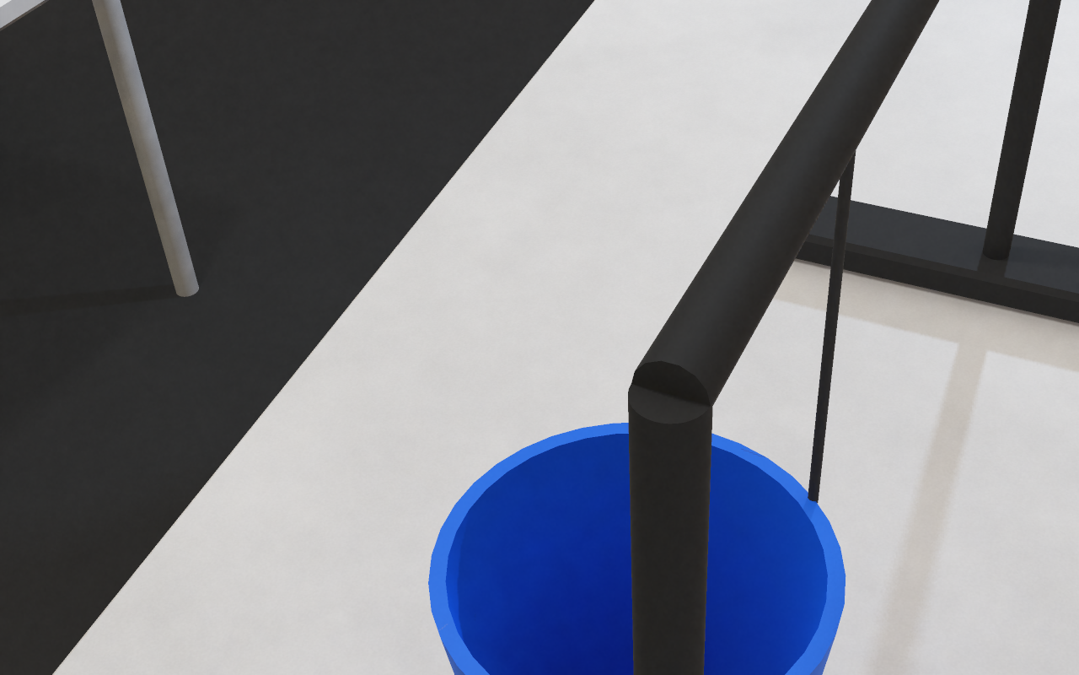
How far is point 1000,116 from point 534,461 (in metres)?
0.377

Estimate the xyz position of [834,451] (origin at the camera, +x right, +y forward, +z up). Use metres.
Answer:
(0.091, 0.419, -0.035)

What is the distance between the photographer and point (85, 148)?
195.9cm

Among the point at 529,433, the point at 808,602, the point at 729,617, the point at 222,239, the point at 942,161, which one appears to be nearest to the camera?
the point at 808,602

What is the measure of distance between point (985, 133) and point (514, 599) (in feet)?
1.196

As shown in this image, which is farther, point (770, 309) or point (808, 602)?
point (770, 309)

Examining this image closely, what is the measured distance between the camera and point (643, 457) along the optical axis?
5.72 inches

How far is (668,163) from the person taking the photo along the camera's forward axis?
0.548 meters

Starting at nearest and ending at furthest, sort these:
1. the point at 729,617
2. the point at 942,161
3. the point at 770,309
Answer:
the point at 729,617 → the point at 770,309 → the point at 942,161

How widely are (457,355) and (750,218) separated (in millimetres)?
309

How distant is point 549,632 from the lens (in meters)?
0.280

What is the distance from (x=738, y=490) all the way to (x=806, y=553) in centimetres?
2.0

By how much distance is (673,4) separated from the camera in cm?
65.5

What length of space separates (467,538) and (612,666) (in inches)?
2.50

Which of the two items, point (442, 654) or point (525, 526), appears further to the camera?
point (442, 654)

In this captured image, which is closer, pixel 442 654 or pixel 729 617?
pixel 729 617

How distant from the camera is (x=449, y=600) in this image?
9.23 inches

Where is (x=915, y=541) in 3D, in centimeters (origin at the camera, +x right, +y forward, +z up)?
(10.8, 39.0, -5.8)

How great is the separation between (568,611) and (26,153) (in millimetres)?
1862

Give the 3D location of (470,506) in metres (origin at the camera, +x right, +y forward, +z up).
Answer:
(-0.013, 0.248, -0.031)

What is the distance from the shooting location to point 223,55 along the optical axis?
84.85 inches

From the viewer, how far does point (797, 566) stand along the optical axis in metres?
0.249

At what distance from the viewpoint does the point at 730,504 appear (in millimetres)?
261
